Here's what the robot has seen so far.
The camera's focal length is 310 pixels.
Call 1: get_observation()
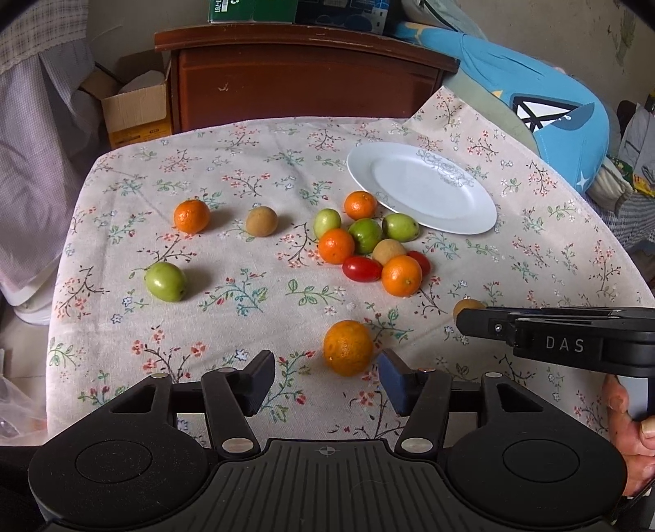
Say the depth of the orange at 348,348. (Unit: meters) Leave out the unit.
0.179

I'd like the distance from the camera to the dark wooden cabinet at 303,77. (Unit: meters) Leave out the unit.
0.381

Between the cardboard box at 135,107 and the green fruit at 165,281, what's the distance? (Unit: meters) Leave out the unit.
0.433

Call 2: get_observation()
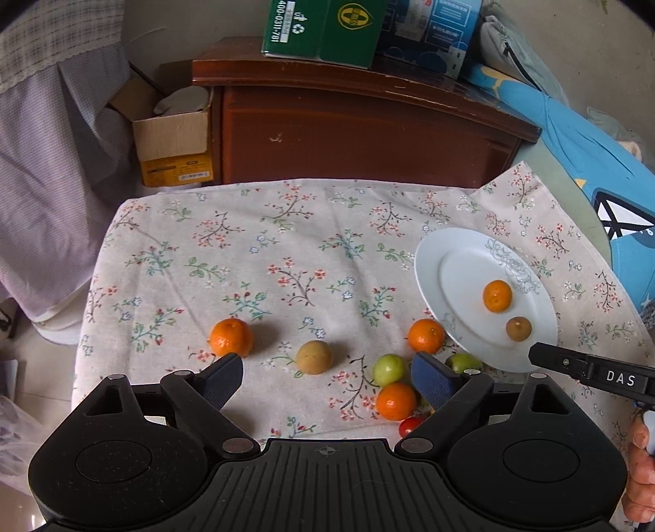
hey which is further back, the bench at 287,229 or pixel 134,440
bench at 287,229

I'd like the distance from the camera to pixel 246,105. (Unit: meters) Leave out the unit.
0.284

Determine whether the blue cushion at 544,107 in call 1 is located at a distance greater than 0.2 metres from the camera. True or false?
True.

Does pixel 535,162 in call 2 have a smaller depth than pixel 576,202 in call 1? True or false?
False.

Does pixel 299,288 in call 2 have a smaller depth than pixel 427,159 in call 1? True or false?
True.

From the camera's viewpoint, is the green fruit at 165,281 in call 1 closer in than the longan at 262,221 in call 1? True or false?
True.

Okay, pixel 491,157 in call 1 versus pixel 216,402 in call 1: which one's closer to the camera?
pixel 216,402 in call 1

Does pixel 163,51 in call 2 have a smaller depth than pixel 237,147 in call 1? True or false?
False.

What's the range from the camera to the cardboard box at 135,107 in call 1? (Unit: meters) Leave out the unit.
0.394

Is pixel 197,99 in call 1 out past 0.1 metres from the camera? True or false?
True.

